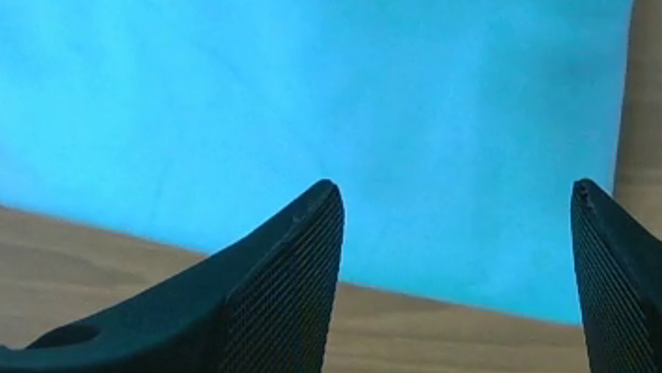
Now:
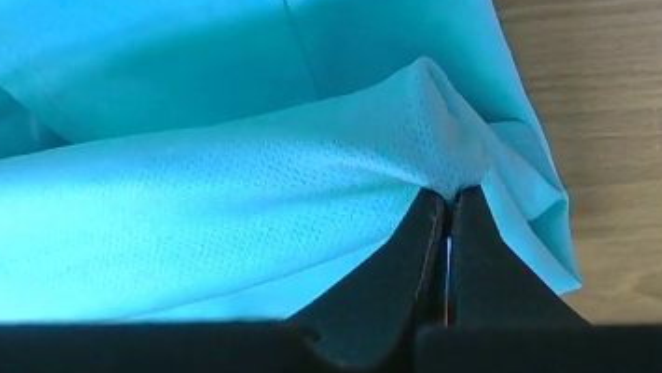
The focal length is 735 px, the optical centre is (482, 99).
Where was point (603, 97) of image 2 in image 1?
hidden
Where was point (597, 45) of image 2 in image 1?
hidden
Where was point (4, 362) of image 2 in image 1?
on the gripper
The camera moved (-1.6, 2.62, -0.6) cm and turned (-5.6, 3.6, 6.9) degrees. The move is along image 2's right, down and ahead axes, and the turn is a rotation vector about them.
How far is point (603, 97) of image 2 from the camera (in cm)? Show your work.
In image 1: hidden, so can't triangulate
Depth ~ 24.9 cm
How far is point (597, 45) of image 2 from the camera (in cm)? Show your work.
In image 1: hidden, so can't triangulate
Depth ~ 23.9 cm
